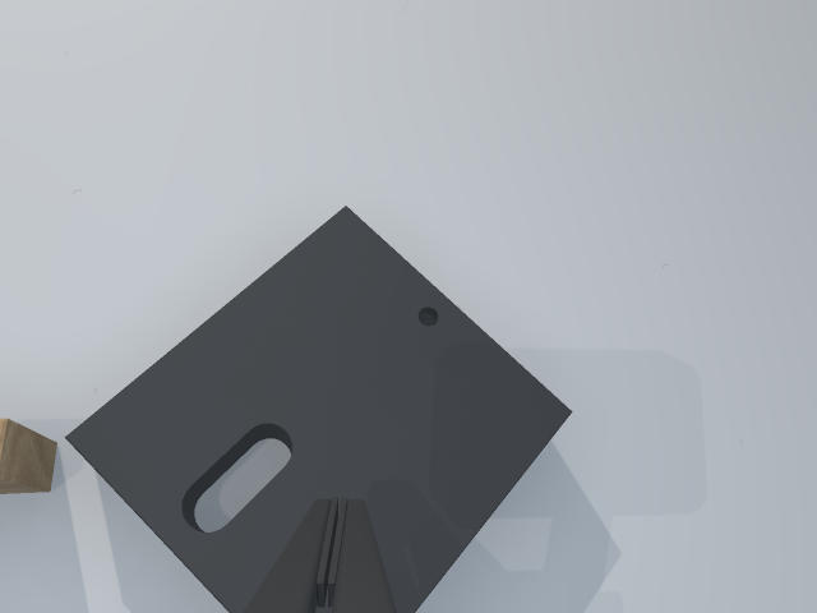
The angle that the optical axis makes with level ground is 66°.
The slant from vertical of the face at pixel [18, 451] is 0°.
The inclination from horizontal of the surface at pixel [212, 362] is 0°.
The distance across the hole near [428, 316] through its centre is 0.8 cm.
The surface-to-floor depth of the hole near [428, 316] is 0.6 cm.
